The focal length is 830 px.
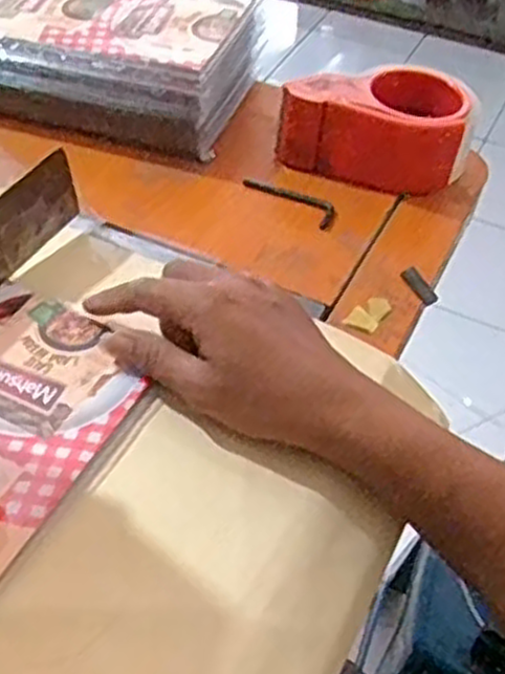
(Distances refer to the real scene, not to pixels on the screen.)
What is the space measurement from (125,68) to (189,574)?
1.261ft

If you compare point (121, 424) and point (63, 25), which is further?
point (63, 25)

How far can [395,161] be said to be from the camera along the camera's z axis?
61.9 centimetres

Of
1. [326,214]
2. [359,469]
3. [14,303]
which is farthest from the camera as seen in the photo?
[326,214]

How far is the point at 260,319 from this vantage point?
0.45 meters

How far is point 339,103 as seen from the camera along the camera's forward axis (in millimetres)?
605

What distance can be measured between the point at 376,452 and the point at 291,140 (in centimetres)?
29.3

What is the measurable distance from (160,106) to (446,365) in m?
1.09

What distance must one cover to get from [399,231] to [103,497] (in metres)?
0.29

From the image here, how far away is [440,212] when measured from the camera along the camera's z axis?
0.62 metres

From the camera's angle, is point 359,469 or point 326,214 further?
point 326,214

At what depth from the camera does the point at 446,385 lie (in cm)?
158.8

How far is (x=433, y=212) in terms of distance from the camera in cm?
61.7

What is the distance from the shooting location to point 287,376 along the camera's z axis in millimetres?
440

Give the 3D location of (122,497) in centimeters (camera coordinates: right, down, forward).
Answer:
(-6.9, 8.4, 44.1)

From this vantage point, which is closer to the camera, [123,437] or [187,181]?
[123,437]

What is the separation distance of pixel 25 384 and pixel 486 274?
152.3 cm

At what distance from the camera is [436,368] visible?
159.4cm

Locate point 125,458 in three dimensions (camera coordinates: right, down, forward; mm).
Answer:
(-69, 66, 456)

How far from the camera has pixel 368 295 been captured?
1.847 feet

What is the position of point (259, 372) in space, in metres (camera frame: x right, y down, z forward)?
(0.004, 0.019, 0.441)

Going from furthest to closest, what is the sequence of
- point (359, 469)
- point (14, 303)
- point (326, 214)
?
point (326, 214), point (14, 303), point (359, 469)

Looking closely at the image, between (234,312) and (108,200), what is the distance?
0.22 metres
